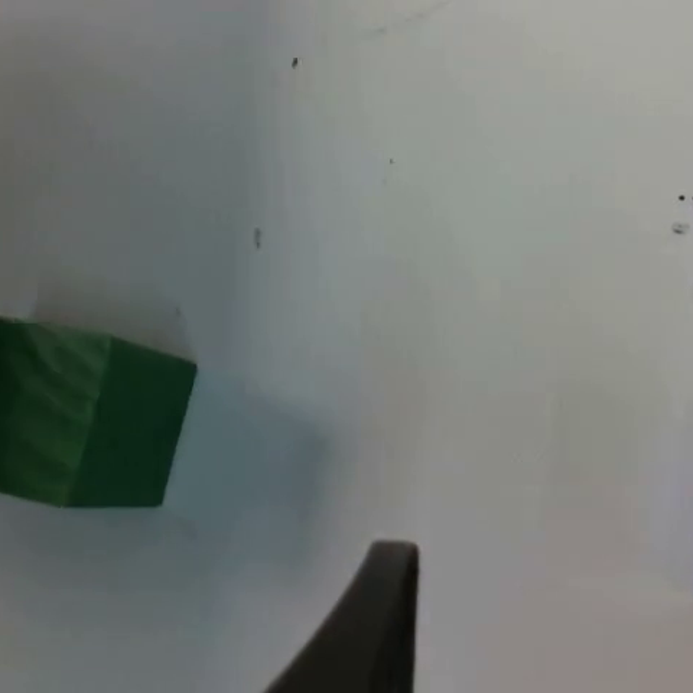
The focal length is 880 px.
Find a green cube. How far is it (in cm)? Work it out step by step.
Location: (88, 404)
Edge pixels: (64, 505), (96, 334)
Span in pixels = √((96 − 64)² + (505 − 334)²) = 174 px
True span ≈ 4.8 cm
Depth = focal length × true span / span in pixels = 880 × 4.8 / 174 = 24.3 cm
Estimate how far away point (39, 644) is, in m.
0.29
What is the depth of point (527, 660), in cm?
26.5
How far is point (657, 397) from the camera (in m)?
0.27
